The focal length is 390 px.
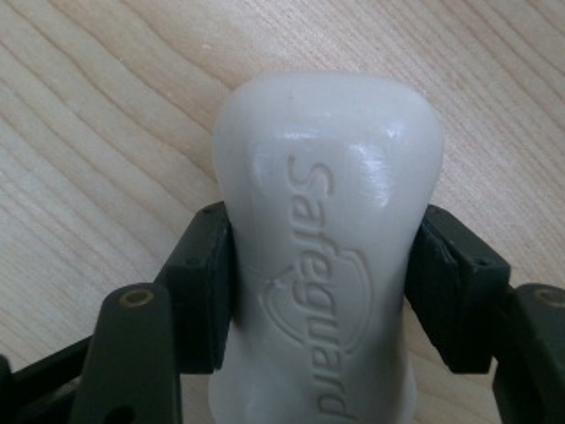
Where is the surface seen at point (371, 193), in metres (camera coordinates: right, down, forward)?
(0.015, -0.003, 0.063)

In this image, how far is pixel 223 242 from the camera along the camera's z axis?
0.075m

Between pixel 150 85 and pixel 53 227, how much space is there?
4.8 centimetres

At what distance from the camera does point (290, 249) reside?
6.5 centimetres

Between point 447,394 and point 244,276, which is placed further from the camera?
point 447,394

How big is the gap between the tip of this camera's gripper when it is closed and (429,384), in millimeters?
56

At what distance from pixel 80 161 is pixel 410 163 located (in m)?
0.087

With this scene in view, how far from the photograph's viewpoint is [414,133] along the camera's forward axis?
0.065 m

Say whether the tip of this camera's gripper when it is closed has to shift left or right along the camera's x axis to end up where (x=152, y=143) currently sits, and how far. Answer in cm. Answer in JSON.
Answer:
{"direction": "left", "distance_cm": 4.6}

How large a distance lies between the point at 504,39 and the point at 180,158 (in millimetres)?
90

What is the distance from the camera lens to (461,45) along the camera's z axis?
0.322 feet

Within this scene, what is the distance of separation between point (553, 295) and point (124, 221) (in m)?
0.101

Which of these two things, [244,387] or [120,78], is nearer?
[244,387]

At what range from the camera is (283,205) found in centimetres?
6.4

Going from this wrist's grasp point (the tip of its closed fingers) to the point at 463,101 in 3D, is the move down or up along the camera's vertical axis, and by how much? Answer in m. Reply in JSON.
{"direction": "up", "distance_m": 0.036}

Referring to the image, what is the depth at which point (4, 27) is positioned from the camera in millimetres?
100

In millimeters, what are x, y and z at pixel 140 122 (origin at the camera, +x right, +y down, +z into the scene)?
(-38, -24, 103)

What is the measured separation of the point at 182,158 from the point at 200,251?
0.042 metres

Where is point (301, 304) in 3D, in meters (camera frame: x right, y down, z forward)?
(0.003, 0.016, 0.067)

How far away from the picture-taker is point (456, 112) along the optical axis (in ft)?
0.330

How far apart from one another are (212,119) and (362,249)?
2.30 inches

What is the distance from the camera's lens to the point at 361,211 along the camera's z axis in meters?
0.063

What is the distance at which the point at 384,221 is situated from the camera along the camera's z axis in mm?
65

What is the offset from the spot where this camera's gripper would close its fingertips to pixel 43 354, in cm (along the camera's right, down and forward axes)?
(-8.2, 3.6, 0.3)

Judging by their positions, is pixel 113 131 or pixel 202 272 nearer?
pixel 202 272
